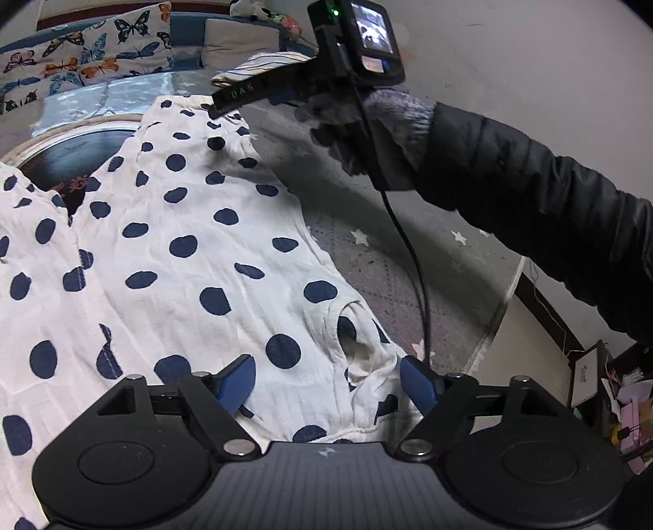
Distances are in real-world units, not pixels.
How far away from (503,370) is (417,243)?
121.7 cm

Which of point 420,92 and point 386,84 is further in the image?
point 420,92

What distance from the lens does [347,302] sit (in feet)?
0.58

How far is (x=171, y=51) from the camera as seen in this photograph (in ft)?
3.96

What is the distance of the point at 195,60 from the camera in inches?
55.78

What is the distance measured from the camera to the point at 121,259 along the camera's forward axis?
6.39 inches

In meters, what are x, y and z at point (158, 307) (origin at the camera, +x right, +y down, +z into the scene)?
(-0.092, 0.011, 0.146)

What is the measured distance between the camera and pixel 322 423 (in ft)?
0.47

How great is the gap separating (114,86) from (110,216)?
1.146 feet

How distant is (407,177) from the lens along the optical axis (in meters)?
0.24

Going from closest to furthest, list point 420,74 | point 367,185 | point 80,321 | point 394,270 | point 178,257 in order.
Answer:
1. point 80,321
2. point 178,257
3. point 394,270
4. point 367,185
5. point 420,74

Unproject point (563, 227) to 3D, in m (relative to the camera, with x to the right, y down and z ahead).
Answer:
(0.193, -0.048, 0.191)

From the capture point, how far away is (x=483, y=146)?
19.5 centimetres

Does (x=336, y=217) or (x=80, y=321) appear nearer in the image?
(x=80, y=321)

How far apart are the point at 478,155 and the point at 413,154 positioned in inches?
2.07

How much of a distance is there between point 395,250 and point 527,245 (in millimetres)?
124

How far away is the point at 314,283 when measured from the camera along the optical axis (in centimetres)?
19.2

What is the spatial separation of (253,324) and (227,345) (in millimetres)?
20

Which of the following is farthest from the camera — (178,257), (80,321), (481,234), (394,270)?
(481,234)

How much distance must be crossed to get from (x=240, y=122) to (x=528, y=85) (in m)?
1.70

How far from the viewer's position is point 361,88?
19.8 centimetres

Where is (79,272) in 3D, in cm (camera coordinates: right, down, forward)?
(-15.3, -0.9, 14.0)

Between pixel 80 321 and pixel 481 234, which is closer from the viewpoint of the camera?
pixel 80 321
